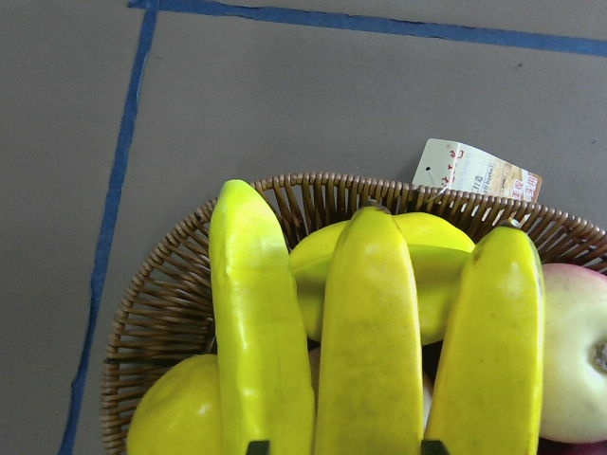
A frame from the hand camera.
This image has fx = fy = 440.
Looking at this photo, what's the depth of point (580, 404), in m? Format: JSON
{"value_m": 0.180}
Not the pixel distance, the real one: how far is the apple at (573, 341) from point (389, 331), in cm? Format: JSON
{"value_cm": 8.3}
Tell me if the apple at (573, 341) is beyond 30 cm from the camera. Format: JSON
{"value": false}
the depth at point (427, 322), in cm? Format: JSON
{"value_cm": 19.9}
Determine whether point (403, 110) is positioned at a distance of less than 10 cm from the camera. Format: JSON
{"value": false}
